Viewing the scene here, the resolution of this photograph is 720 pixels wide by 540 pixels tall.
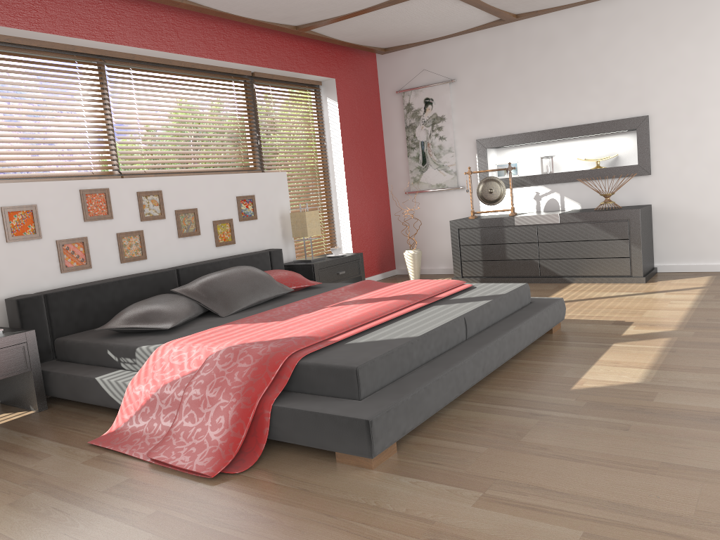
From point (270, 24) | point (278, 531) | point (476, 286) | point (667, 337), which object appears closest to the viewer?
point (278, 531)

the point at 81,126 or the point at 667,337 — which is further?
the point at 81,126

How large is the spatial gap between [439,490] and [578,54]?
4.83 meters

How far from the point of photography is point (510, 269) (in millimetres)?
5716

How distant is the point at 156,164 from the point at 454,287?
2.50 meters

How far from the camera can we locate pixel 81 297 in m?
3.66

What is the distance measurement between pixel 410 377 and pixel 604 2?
14.6 feet

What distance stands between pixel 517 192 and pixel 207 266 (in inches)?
127

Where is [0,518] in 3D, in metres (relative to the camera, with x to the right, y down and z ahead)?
(-1.19, 0.82, 2.06)

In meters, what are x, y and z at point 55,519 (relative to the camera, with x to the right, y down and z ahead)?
(-0.99, 0.81, 2.02)

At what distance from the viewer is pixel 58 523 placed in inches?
78.3

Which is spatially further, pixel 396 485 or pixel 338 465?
pixel 338 465

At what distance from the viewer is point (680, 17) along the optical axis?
5127 millimetres

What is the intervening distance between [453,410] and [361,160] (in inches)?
169

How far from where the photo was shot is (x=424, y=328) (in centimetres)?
285

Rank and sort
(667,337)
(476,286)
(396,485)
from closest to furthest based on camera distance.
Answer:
(396,485) < (667,337) < (476,286)

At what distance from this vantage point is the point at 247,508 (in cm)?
196

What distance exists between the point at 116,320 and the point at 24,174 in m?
1.25

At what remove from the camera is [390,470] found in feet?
7.00

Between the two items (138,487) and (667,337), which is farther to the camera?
(667,337)

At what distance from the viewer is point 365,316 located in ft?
9.94

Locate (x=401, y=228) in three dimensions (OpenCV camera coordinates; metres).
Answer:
(0.47, -0.46, 6.96)

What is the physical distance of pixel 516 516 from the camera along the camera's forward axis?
176 centimetres
